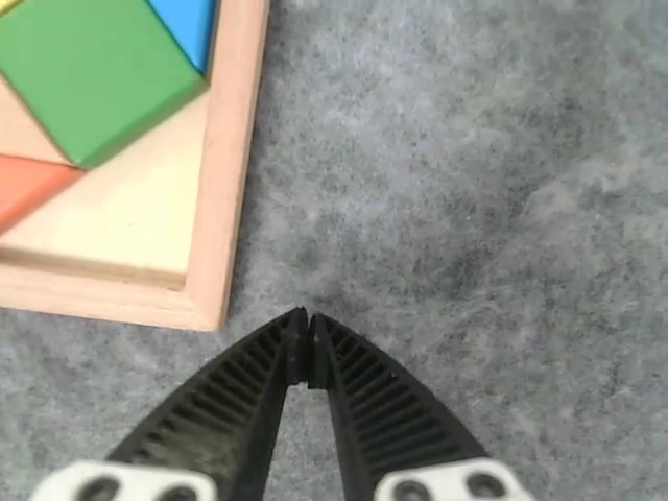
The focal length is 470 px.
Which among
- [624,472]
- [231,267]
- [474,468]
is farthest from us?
[624,472]

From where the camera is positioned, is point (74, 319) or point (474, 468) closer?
point (474, 468)

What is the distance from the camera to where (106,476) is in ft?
0.23

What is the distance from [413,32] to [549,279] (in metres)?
0.08

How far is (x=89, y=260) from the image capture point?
12.0 cm

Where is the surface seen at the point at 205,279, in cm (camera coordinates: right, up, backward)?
(-3.4, -0.7, -11.6)

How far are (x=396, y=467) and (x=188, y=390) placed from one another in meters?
0.04

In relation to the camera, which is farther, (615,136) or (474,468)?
(615,136)

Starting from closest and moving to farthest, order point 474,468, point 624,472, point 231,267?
point 474,468 < point 231,267 < point 624,472

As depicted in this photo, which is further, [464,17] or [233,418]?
[464,17]

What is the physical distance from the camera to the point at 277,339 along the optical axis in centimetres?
11.5

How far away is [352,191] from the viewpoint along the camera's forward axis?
0.418ft

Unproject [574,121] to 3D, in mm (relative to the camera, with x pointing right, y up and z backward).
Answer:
(63, 35, -129)

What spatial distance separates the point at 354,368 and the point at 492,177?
6.5cm

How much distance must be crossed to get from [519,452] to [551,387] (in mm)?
21

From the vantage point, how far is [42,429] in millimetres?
128

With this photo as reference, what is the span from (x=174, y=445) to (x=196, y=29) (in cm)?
8.9

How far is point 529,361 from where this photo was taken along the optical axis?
135mm

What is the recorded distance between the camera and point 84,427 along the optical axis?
0.13 m

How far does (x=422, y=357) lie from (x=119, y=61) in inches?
4.18

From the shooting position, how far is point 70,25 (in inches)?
4.16

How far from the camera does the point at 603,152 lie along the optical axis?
0.13m

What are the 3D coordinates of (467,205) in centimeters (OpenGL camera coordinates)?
(3.4, 1.3, -13.0)
